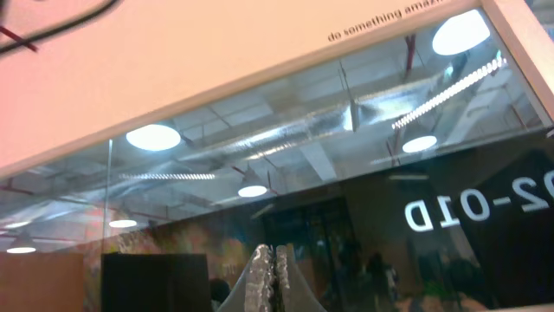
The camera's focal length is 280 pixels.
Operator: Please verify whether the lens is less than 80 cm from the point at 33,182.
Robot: No
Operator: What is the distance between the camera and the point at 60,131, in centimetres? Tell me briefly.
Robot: Measured from the camera, the point at 60,131 is 109.3 cm away.
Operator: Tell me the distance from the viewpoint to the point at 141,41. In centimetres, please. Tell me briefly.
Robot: The range from the camera to the point at 141,41 is 106.0 cm.
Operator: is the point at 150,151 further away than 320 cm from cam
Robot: No
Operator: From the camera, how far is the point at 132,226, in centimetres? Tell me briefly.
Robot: In this image, the depth of the point at 132,226 is roughly 124.7 cm.
